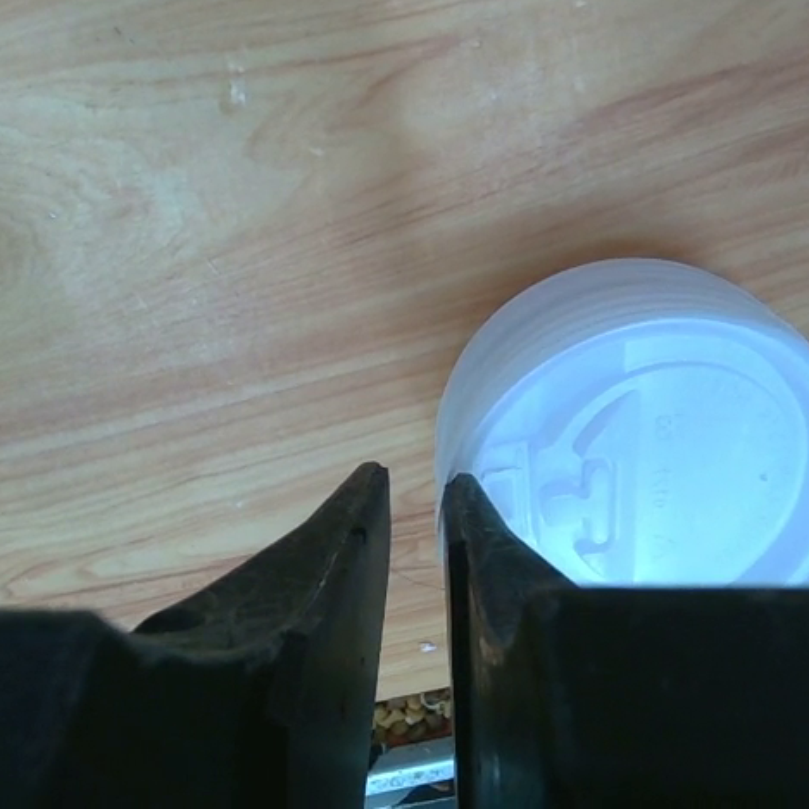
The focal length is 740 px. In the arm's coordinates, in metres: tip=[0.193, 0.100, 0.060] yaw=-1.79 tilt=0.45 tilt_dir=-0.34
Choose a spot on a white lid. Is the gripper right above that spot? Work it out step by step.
White lid: pixel (663, 433)
Going straight down, the gripper lands at: (412, 380)
Gap right in the picture ≈ 0.049 m
Gap up in the picture ≈ 0.010 m, ignoring height (the point only appears below the landing spot because of the viewpoint)
Picture right, in the arm's axes = (cos(yaw), sin(yaw)) = (cos(-1.79), sin(-1.79)) = (-0.217, -0.976)
Picture up, in the arm's axes = (-sin(yaw), cos(yaw)) = (0.976, -0.217)
Move = gap right * picture right + gap up * picture up = 0.049 * (-0.217, -0.976) + 0.010 * (0.976, -0.217) = (-0.001, -0.050) m
New position = tip + move = (0.193, 0.100) + (-0.001, -0.050) = (0.192, 0.050) m
Distance to move = sqrt((-0.001)^2 + (-0.050)^2) = 0.050 m
Lined up (within 0.02 m)? 0.050 >= 0.02, so no
